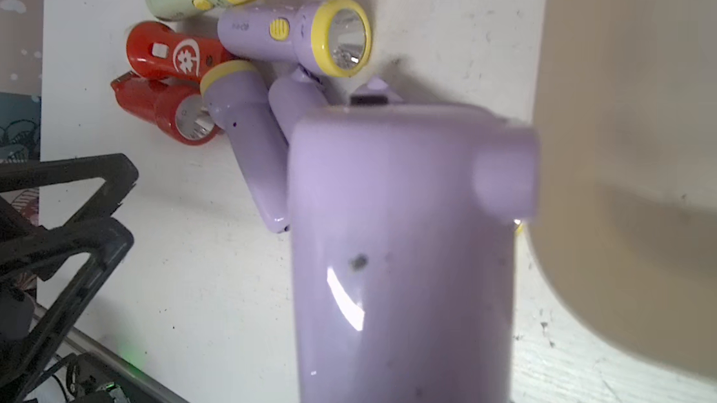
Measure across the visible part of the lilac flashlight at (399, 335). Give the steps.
True size ≈ 3.1 cm
Endpoints: (297, 335), (512, 335)
Size in pixels = 512 - 297 = 215 px
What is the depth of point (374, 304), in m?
0.057
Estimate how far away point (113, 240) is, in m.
0.181
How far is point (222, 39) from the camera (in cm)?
32.5
